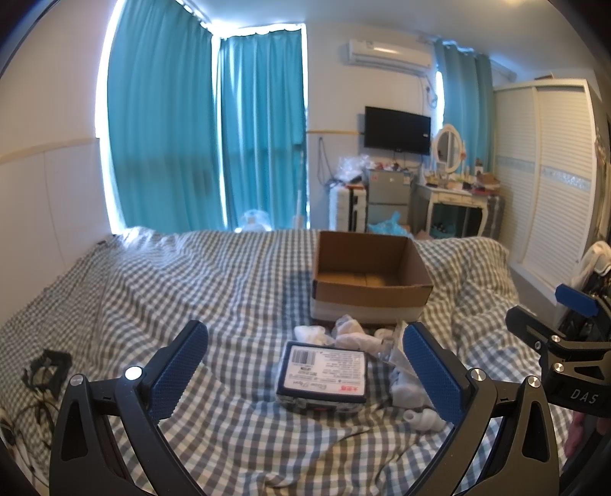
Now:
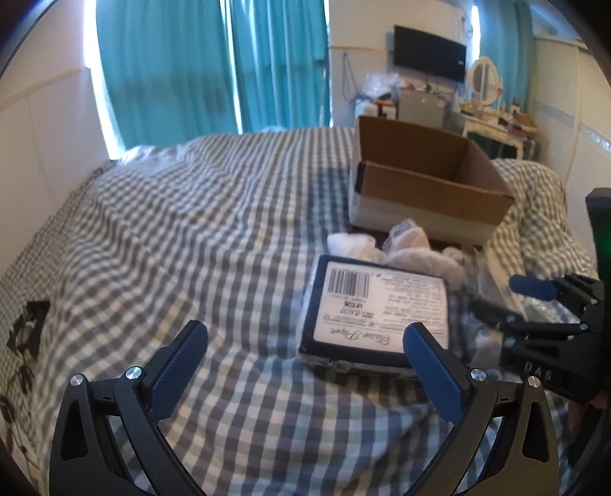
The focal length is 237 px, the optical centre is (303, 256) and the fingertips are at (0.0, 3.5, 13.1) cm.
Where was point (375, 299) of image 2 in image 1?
[318, 365]
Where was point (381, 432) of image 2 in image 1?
[325, 438]
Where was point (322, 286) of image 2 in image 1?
[288, 359]
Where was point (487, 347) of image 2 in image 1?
[401, 391]
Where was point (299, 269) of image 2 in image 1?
[276, 349]
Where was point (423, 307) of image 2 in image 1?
[347, 369]
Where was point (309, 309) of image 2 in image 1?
[281, 371]
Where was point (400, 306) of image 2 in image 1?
[333, 369]
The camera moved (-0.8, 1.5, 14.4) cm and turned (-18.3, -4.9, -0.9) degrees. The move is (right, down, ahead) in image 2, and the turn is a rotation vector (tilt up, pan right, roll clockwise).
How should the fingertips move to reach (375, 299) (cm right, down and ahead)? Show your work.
In image 1: (318, 365)
Lens distortion: small
With the camera's turn undone = (318, 365) rotated by (18.3, 4.9, 0.9) degrees = (335, 283)
Disparity in x = 335 - 375 = -40 px
Pixels from centre = 335 - 303 = 32 px
Depth = (focal length * move right - pixels from centre * move ahead) / disparity = (237 * (-0.8) - 32 * 14.4) / (-40) = (-189.6 - 460.8) / (-40) = -650.4 / (-40) = 16.3 cm
Right of the camera: about 5.2 cm
Down from the camera: about 3.1 cm
Offset = (right, down, depth) - fingertips = (5.2, 3.1, 16.3) - (0.0, 3.5, 13.1) = (5.2, -0.4, 3.2) cm
Between the fingers? no
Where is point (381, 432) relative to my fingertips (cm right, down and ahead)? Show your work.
In image 1: (325, 438)
Lens distortion: too large to triangulate
Depth by eye: about 12.0 cm
Right of the camera: about 5.3 cm
Down from the camera: about 11.9 cm
Offset = (right, down, depth) - fingertips = (5.3, 11.9, 12.0) - (0.0, 3.5, 13.1) = (5.3, 8.4, -1.1) cm
Between the fingers? no
